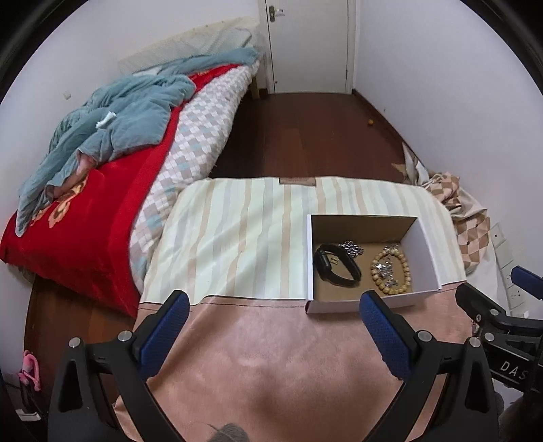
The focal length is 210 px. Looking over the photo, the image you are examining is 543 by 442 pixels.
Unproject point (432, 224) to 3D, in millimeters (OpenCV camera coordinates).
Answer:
(324, -13, 332)

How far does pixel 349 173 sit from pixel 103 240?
1.155 meters

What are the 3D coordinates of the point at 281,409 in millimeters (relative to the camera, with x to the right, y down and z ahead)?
(11, 234, 198)

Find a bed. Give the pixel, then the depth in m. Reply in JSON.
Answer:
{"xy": [112, 163], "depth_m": 0.477}

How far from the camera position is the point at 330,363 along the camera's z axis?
0.230m

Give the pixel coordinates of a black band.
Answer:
(336, 267)

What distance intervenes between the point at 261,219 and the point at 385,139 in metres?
1.455

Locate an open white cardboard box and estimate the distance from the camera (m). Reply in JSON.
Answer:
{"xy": [428, 252], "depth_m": 0.234}

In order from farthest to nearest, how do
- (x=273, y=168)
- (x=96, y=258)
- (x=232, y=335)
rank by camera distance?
(x=273, y=168)
(x=96, y=258)
(x=232, y=335)

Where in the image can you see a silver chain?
[351,248]

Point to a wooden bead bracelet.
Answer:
(390, 269)

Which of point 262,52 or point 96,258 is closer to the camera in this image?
point 96,258

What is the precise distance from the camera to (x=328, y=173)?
1.110 meters

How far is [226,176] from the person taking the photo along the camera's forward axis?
115.0 cm

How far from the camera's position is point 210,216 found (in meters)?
0.382

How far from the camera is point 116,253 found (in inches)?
12.19

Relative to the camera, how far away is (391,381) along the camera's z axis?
0.198 meters

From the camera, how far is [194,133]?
0.559m

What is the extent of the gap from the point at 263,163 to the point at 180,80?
67.9cm

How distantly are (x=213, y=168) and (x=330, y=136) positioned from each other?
0.828 metres

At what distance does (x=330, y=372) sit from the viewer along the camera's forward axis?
22.2cm

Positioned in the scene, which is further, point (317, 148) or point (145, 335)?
point (317, 148)
